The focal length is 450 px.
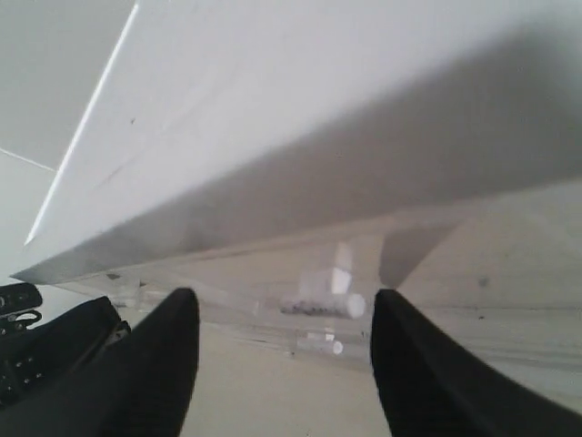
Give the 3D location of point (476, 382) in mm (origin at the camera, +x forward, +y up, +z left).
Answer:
(74, -30, -31)

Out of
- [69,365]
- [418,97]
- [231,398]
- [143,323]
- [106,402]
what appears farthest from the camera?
[231,398]

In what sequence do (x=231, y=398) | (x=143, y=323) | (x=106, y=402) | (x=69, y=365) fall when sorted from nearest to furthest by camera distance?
(x=106, y=402), (x=143, y=323), (x=69, y=365), (x=231, y=398)

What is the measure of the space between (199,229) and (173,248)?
21 millimetres

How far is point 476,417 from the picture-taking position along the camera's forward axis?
6.3 cm

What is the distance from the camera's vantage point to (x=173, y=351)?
0.094 meters

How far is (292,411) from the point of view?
1.257ft

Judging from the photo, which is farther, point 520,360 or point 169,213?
point 520,360

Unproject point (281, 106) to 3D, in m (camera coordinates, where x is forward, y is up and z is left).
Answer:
(0.054, 0.011, 0.001)

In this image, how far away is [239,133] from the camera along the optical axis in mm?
62

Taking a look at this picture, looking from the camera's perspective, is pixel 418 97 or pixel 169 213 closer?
pixel 418 97

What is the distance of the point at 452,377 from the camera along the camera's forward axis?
0.248 feet

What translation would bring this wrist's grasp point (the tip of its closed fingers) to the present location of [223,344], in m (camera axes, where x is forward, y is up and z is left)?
(0.410, -0.139, 0.078)

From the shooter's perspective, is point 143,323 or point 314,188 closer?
point 314,188

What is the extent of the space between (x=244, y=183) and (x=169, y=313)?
0.050 metres

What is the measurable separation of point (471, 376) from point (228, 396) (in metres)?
0.445

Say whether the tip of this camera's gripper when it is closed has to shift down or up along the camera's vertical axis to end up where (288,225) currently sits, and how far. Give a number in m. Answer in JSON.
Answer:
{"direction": "up", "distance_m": 0.028}

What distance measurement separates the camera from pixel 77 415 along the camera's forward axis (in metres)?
0.063

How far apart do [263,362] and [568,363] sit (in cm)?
33.4

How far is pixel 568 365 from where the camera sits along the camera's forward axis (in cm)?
15.8

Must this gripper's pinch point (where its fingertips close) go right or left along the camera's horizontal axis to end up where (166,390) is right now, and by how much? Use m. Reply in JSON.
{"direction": "left", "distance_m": 0.024}

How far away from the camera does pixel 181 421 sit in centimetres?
10.1

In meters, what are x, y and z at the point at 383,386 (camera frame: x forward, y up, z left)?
(0.107, -0.044, -0.022)

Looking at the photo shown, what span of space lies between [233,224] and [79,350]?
26.4 centimetres

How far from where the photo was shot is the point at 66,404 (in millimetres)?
66

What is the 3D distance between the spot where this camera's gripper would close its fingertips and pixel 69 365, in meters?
0.227

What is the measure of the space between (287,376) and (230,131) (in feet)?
1.252
